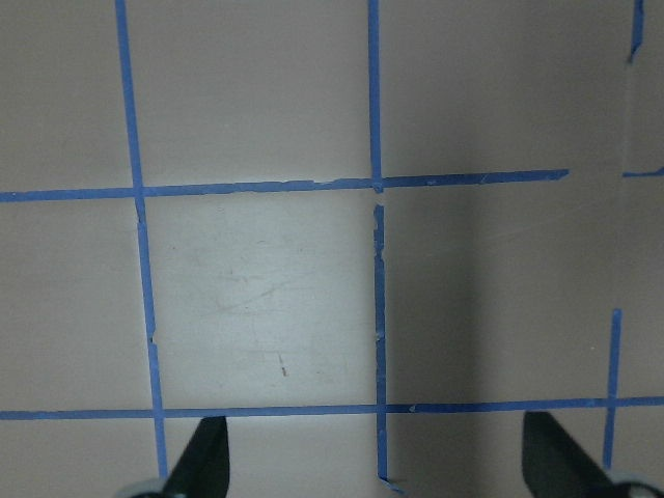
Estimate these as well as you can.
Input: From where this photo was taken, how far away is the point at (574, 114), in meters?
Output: 0.462m
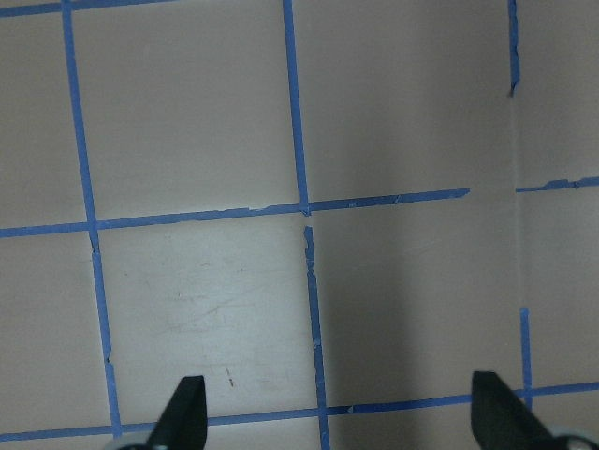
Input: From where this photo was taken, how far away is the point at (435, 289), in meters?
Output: 0.499m
